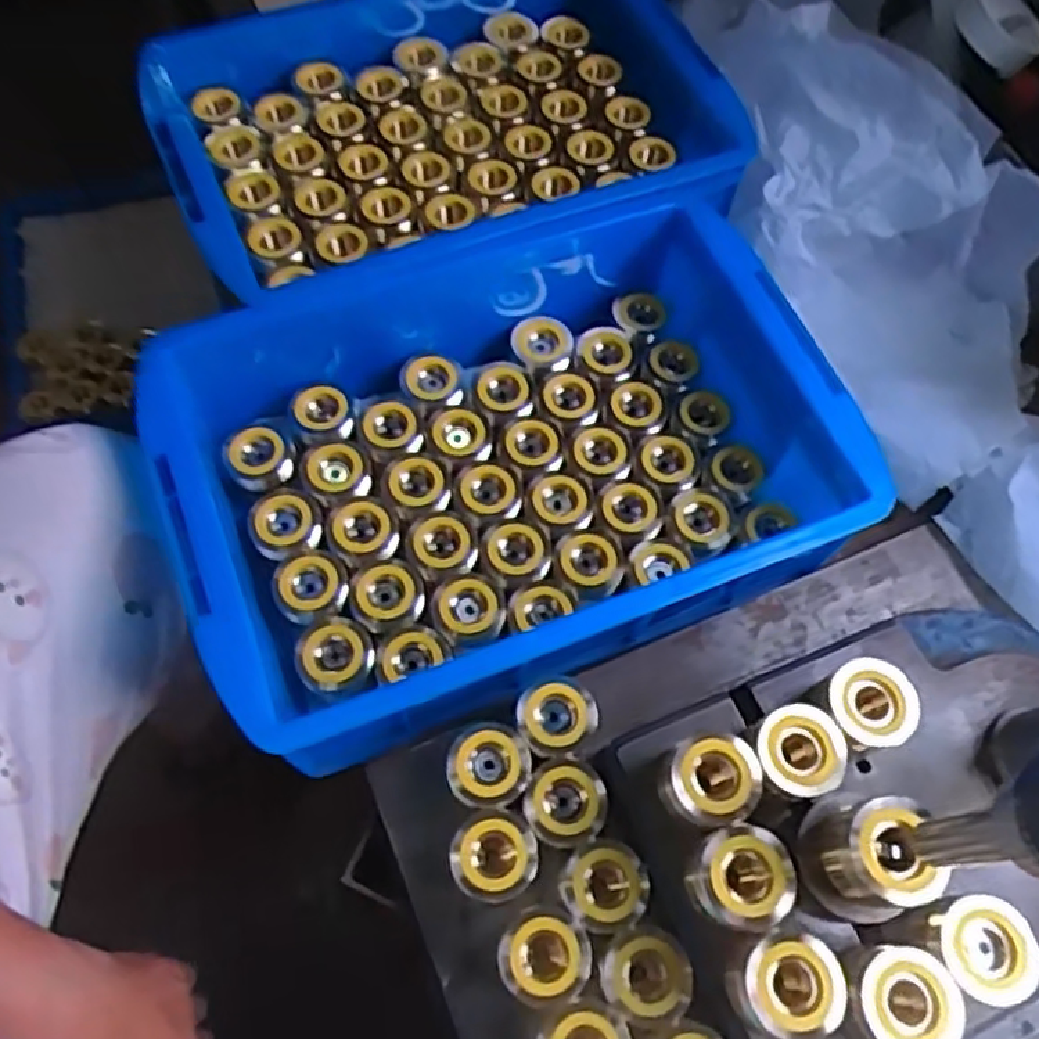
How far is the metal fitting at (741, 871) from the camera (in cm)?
37.4
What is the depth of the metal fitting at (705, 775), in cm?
38.9
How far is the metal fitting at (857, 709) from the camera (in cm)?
41.1
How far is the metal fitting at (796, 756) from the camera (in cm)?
39.6
